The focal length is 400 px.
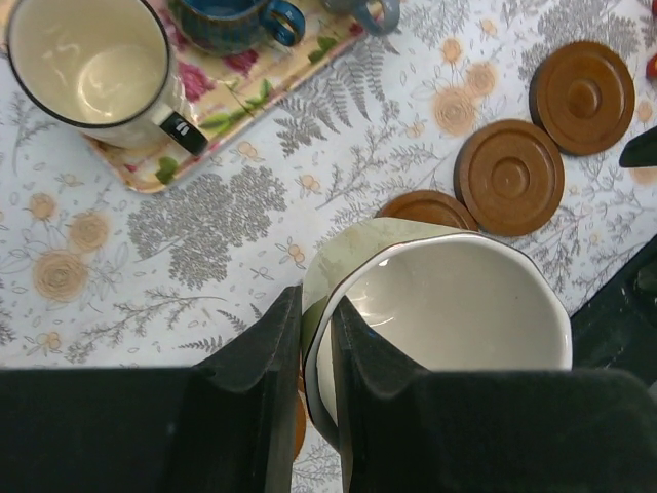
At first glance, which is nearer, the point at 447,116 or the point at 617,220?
the point at 447,116

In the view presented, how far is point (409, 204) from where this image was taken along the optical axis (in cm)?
35.7

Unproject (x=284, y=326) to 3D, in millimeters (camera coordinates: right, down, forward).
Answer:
(-9, 19, 102)

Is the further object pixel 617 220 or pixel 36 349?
pixel 617 220

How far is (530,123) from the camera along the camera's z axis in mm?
373

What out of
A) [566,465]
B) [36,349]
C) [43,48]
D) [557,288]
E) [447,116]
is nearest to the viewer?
[566,465]

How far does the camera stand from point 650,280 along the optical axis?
0.41 meters

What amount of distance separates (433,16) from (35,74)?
1.054 ft

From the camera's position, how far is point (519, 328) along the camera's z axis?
5.41 inches

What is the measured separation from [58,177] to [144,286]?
0.353 ft

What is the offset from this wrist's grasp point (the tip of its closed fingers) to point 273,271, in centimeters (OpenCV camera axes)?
(-3.9, 0.0, 19.7)

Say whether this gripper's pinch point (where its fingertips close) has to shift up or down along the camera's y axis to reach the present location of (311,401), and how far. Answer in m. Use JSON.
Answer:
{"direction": "down", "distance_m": 0.027}

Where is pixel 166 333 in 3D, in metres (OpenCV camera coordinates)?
(-0.127, 0.069, 0.332)

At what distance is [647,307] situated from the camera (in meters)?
0.42

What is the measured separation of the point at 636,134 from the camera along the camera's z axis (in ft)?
1.34

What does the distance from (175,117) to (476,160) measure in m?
0.26

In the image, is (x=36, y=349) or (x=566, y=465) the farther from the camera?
(x=36, y=349)

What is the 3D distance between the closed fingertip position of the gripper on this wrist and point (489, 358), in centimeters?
7.0

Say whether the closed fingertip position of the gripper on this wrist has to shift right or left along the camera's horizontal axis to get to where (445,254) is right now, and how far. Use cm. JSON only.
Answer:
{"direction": "right", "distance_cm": 5.0}

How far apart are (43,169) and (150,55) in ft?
0.40

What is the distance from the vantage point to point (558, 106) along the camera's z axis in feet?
1.25

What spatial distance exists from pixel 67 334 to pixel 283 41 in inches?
11.31

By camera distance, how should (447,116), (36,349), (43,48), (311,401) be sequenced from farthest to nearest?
(447,116) → (36,349) → (43,48) → (311,401)

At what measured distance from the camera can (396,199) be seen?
1.158 ft

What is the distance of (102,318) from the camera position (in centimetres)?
32.2

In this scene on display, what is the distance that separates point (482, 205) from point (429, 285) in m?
0.22

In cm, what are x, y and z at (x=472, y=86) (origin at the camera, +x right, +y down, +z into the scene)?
(14.3, -15.3, 37.5)
